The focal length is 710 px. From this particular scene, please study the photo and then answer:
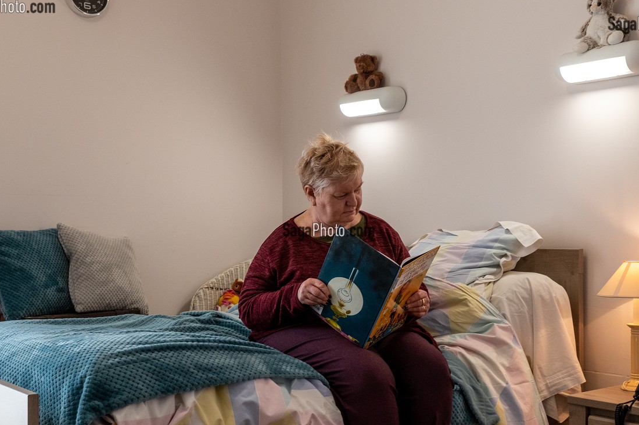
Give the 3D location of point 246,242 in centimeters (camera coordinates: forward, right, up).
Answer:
(398, -41, -17)

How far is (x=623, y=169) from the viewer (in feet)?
8.18

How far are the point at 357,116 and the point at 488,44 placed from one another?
0.84 m

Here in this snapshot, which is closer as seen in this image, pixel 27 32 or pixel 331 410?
pixel 331 410

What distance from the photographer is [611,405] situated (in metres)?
2.00

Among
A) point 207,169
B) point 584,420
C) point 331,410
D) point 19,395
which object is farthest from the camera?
point 207,169

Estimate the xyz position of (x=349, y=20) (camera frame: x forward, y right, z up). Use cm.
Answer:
(368, 16, 99)

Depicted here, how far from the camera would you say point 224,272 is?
3.81m

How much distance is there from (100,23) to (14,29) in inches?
16.6

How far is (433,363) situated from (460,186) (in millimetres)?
1315

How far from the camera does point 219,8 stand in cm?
394

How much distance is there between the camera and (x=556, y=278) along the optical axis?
2.60 meters

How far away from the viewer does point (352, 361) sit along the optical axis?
1799 mm

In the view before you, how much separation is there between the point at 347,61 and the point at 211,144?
2.81ft

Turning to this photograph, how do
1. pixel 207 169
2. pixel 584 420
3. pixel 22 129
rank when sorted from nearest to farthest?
pixel 584 420, pixel 22 129, pixel 207 169

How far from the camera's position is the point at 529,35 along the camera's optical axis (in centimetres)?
281

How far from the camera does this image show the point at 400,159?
11.1 ft

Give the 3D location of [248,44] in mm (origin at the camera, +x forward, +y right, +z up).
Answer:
(4048, -403, 955)

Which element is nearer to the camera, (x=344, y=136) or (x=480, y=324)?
(x=480, y=324)

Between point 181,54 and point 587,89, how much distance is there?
82.9 inches

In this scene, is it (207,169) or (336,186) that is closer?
(336,186)

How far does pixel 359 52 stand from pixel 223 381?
2.35 meters

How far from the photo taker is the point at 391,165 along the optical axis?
3417mm
